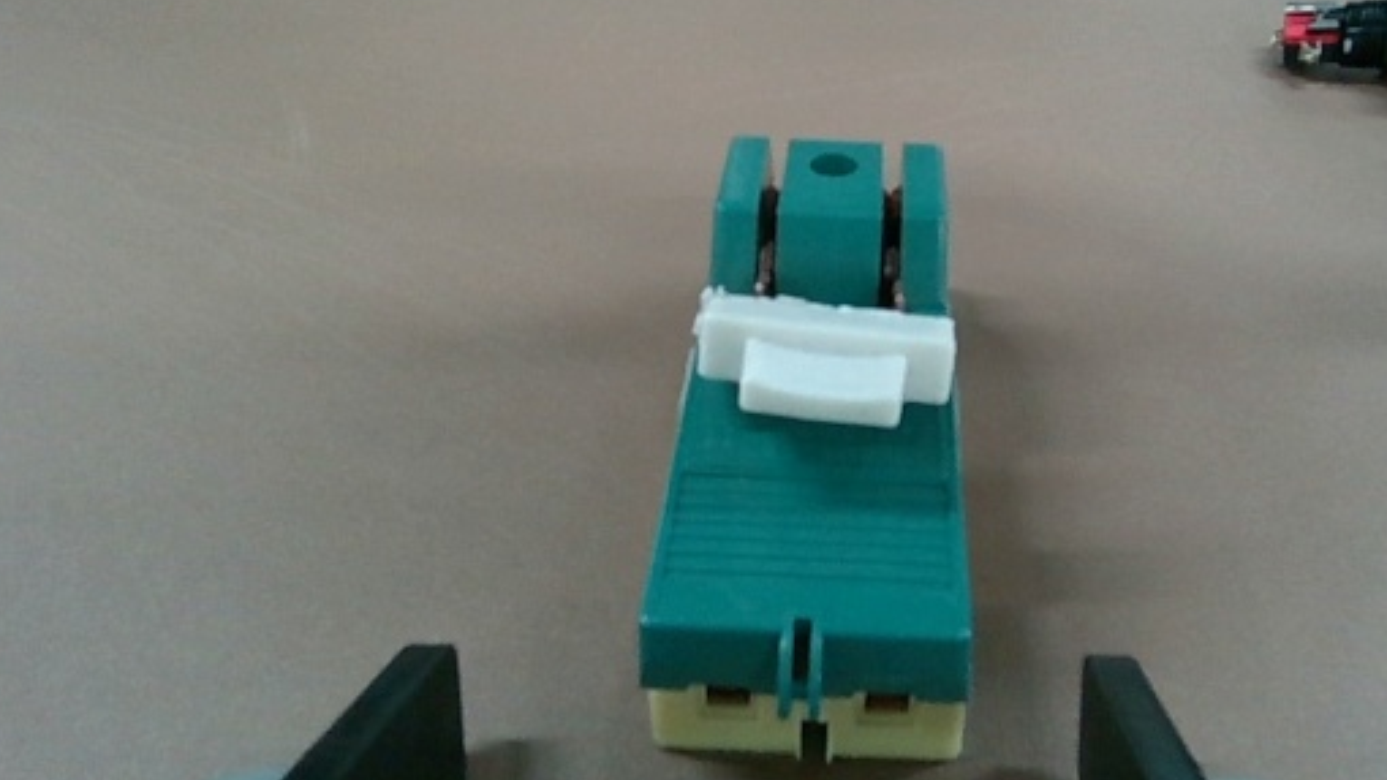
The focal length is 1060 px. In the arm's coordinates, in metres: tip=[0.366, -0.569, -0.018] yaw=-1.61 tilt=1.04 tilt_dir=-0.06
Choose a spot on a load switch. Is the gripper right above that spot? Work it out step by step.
Load switch: pixel (809, 509)
Going straight down, the gripper lands at: (769, 714)
Error right in the image ≈ 0.006 m
Error up in the image ≈ 0.007 m
Image right, in the arm's axes = (cos(yaw), sin(yaw)) = (cos(-1.61), sin(-1.61)) = (-0.039, -0.999)
Image up, in the arm's axes = (-sin(yaw), cos(yaw)) = (0.999, -0.039)
Move = error right × image right + error up × image up = 0.006 × (-0.039, -0.999) + 0.007 × (0.999, -0.039) = (0.007, -0.006) m
New position = tip + move = (0.366, -0.569) + (0.007, -0.006) = (0.373, -0.575) m
Length of the move = √(0.007² + (-0.006)²) = 0.009 m
Lined up (within 0.02 m)? 0.009 < 0.02, so yes
